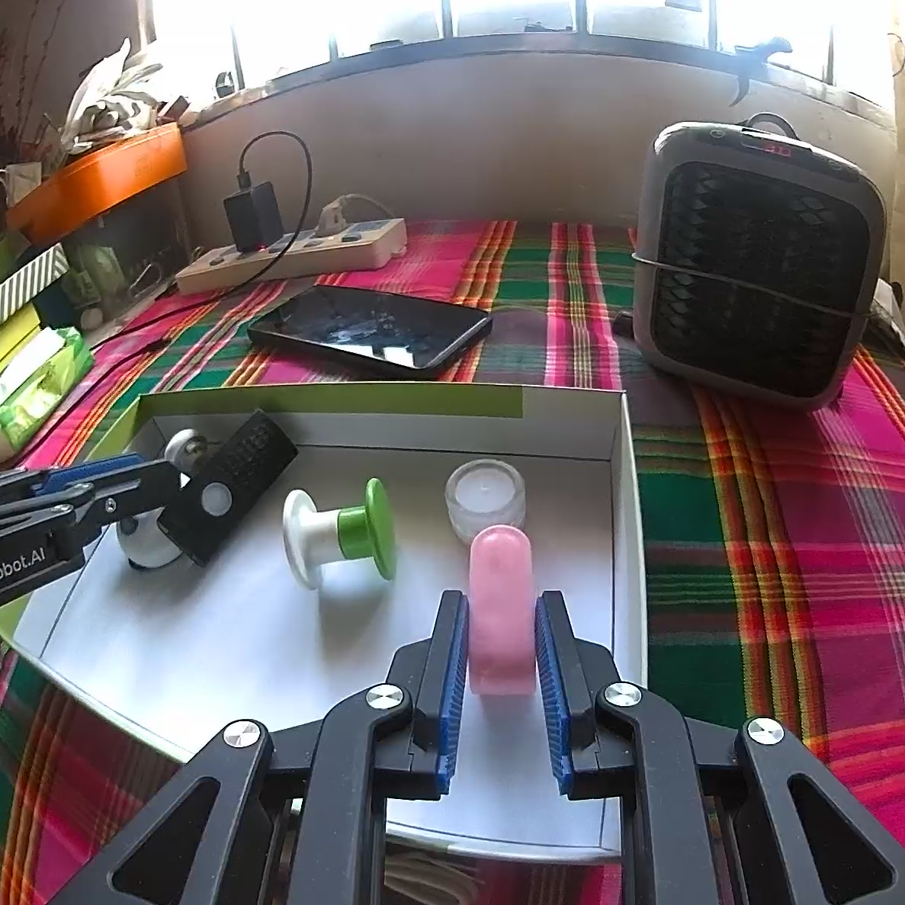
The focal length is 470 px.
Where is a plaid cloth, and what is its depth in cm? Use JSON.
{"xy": [841, 576], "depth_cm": 14.4}
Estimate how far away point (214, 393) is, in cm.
18.7
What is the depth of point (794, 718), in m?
0.113
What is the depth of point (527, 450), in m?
0.185
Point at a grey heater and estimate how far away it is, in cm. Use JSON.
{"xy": [760, 232], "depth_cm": 15.2}
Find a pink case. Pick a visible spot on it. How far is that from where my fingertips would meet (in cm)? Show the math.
Where the fingertips would meet: pixel (501, 616), depth ≈ 12.9 cm
Pink case: pixel (502, 563), depth ≈ 12.9 cm
Ahead = object depth - fingertip depth = 12.9 - 12.9 = 0.0 cm
Right of the fingertips ≈ 0.0 cm
Down from the fingertips ≈ -1.6 cm
Straight-line distance = √(ahead² + right² + down²) = √(0.0² + 0.0² + (-1.6)²) = 1.6 cm
